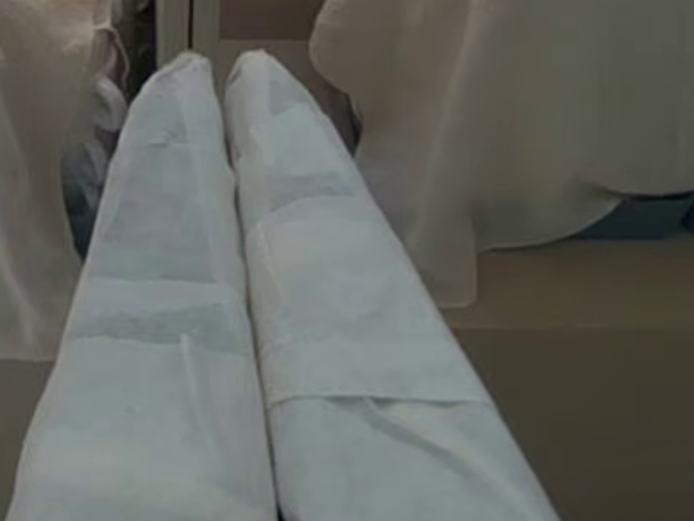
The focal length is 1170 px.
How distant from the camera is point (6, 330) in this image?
2.730ft

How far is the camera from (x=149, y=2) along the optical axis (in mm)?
847

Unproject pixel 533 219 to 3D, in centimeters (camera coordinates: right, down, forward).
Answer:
(13.6, -3.3, 92.3)

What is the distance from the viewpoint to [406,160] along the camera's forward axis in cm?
89.1

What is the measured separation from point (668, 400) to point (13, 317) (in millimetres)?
522

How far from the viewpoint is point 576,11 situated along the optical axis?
0.812m

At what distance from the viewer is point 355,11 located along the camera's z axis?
0.876 meters

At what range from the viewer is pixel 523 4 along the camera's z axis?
2.645 ft

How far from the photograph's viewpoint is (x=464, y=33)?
82.5 cm

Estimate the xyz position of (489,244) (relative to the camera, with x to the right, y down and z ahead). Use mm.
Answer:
(105, -14, 942)

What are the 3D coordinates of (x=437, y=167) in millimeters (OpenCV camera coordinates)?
(62, -69, 871)

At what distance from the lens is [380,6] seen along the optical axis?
866mm

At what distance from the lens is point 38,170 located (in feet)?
2.677
